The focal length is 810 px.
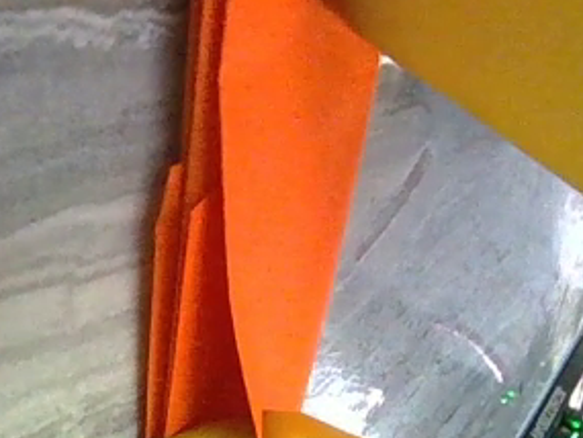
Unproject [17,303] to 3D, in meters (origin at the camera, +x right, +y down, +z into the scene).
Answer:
(-0.021, 0.007, 0.061)

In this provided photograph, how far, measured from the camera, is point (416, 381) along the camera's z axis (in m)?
0.18

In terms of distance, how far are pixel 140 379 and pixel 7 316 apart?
0.075 ft

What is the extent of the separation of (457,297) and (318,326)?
8.5cm

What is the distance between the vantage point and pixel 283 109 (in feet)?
0.26

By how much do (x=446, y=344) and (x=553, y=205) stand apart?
7.6 centimetres

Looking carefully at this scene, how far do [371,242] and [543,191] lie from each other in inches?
4.58

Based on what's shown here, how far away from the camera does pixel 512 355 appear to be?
0.27m

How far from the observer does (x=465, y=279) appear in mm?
182

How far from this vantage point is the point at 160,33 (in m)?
0.06

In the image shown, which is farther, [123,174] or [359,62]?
[359,62]

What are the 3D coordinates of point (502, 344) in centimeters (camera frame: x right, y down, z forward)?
(6.4, 3.8, 25.2)

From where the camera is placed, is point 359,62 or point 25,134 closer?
point 25,134

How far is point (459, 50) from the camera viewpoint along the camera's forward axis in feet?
0.23

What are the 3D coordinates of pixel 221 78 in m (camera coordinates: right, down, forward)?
(-0.006, -0.012, 0.069)

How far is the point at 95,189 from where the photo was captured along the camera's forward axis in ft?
0.21

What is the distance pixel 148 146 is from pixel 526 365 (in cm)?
27.2

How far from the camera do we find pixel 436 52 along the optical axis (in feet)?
0.23

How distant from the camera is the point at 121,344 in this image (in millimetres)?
76

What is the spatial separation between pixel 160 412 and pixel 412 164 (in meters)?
0.06

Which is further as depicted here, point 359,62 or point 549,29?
point 359,62
